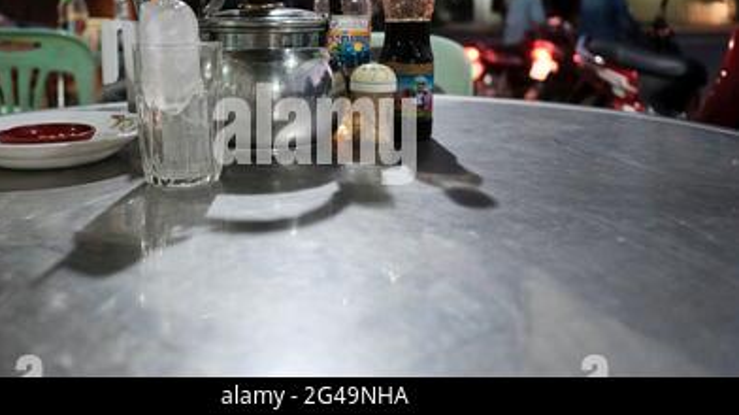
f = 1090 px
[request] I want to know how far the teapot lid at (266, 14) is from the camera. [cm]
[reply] 101.9
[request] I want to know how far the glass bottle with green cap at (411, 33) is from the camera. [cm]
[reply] 111.7
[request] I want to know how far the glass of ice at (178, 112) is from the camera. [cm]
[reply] 95.2
